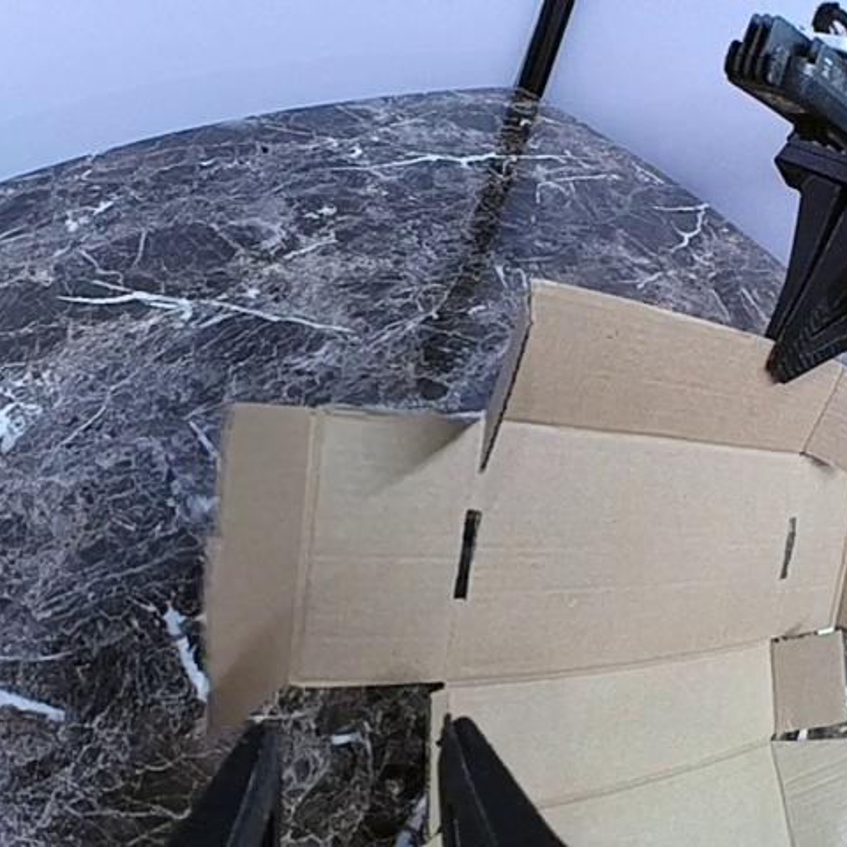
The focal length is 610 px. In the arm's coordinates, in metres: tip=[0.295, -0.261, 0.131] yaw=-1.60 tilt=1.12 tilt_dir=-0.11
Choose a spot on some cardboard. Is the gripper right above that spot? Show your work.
Cardboard: at (606, 560)
Spot straight below the gripper: (300, 800)
Gap right in the picture ≈ 0.104 m
Gap up in the picture ≈ 0.076 m
Picture right, in the arm's axes = (cos(yaw), sin(yaw)) = (cos(-1.60), sin(-1.60)) = (-0.029, -1.000)
Picture up, in the arm's axes = (-sin(yaw), cos(yaw)) = (1.000, -0.029)
Move = gap right · picture right + gap up · picture up = 0.104 · (-0.029, -1.000) + 0.076 · (1.000, -0.029) = (0.073, -0.106) m
Goal = tip + move = (0.295, -0.261) + (0.073, -0.106) = (0.368, -0.367) m
Length of the move = √(0.073² + (-0.106)²) = 0.129 m
Lined up (within 0.02 m)? 0.129 ≥ 0.02, so no
